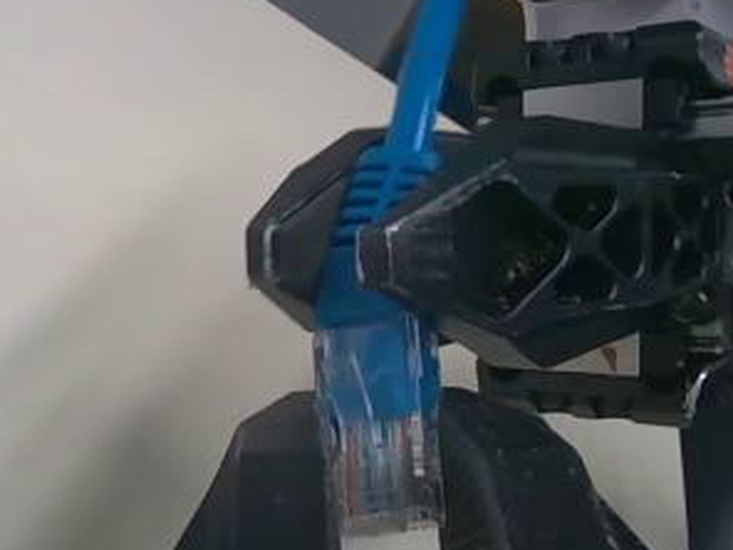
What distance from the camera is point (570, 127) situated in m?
0.116

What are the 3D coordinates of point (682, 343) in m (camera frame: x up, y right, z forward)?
(-0.011, 0.048, 0.152)

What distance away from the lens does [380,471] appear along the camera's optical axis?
0.089m

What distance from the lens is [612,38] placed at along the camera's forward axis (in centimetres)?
15.5

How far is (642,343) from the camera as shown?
0.157 m

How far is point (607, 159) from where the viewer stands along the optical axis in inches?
4.48

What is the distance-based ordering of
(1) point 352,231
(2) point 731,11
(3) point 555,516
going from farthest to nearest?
(2) point 731,11, (1) point 352,231, (3) point 555,516

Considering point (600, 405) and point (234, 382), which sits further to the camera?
point (234, 382)

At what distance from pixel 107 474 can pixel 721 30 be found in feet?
0.517

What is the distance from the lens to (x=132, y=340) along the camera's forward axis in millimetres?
268

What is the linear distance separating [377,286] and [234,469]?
0.082ft

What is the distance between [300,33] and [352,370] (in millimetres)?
562

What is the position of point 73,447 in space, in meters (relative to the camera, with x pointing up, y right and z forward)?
(-0.041, -0.069, 0.224)

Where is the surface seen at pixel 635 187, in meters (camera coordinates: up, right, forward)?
(0.010, 0.031, 0.115)

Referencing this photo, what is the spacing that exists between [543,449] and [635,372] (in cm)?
8.3

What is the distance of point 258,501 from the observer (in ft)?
0.245

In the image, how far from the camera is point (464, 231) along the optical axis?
0.331ft

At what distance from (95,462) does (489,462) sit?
0.165m

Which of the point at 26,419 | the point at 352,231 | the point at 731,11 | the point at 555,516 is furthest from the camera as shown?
the point at 26,419

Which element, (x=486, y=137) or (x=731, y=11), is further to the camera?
(x=731, y=11)

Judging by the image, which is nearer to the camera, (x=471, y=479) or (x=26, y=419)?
(x=471, y=479)

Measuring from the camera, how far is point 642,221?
11.6 centimetres
